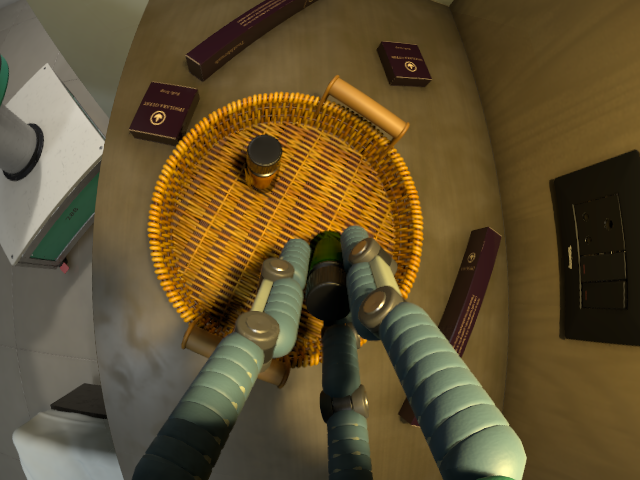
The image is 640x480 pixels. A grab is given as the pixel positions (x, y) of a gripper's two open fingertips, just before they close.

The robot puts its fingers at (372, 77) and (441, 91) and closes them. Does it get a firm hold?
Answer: Yes

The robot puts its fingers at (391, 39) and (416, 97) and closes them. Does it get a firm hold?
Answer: Yes

